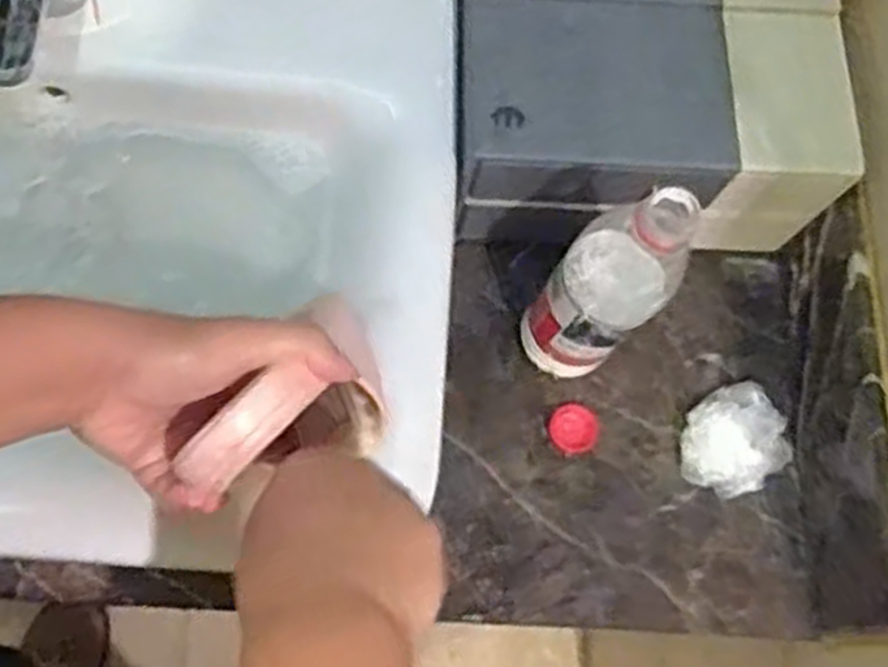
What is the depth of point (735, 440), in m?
0.657
